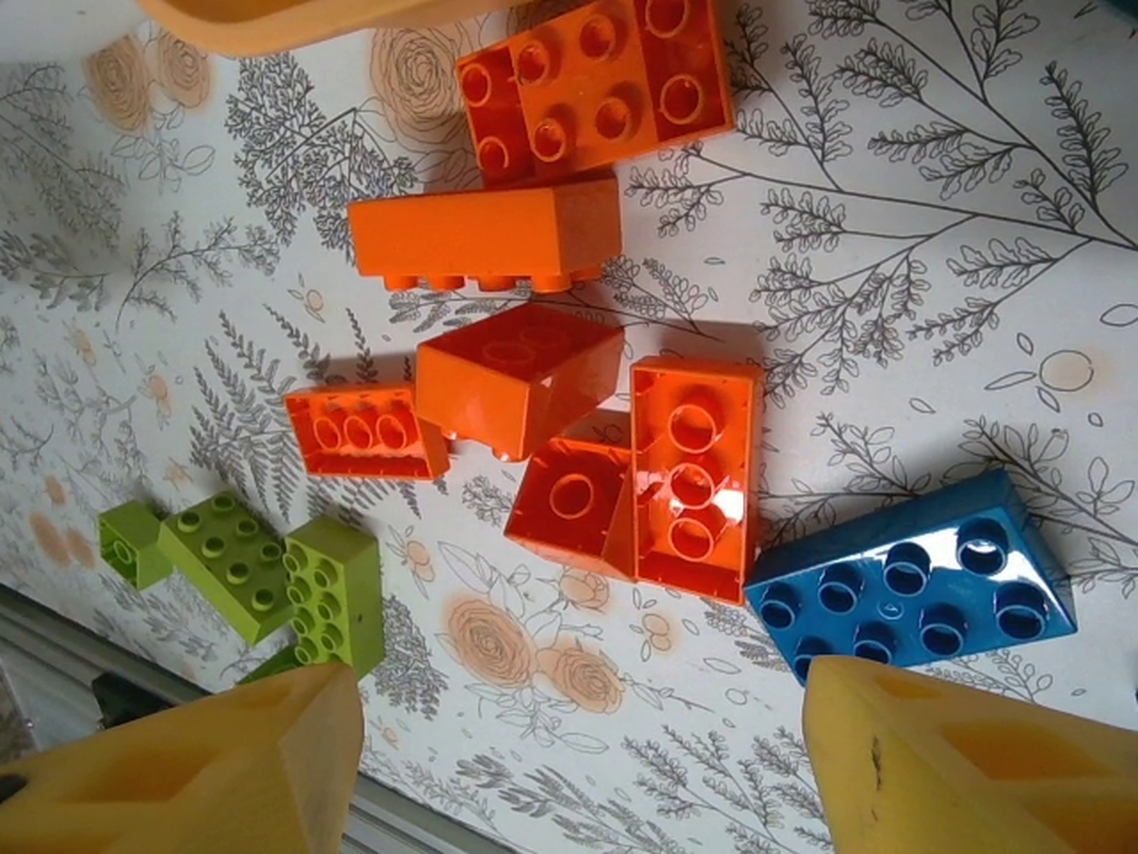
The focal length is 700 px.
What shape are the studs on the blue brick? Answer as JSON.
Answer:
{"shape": "round"}
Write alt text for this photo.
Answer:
Orange, green and blue toy bricks lie on a surface with a floral and leafy pattern.
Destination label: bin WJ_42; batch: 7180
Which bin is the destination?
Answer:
The destination is bin WJ_42.
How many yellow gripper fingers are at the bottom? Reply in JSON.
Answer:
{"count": 2}
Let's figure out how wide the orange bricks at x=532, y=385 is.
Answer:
Approximately 5.0 centimetres
